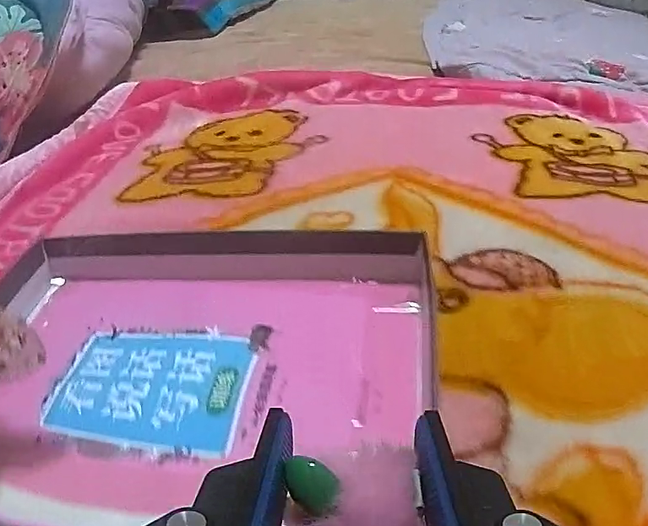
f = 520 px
Q1. farther from camera: the spot at [516, 115] than the spot at [125, 421]?
A1. yep

Q2. i need the depth for the spot at [28, 123]
(in metres) Tell me briefly.
A2. Approximately 0.617 meters.

Q3. Which object lies further away from the lens, the spot at [345, 14] or the spot at [465, 93]? Tell me briefly.
A3. The spot at [345, 14] is more distant.

Q4. How far from the camera would you say the spot at [574, 525] is, in metres? Tell me briefly.
A4. I'd say 0.193 meters.

Q5. 0.2 meters: is the spot at [316, 507] farther than that from the camera?
A5. nope

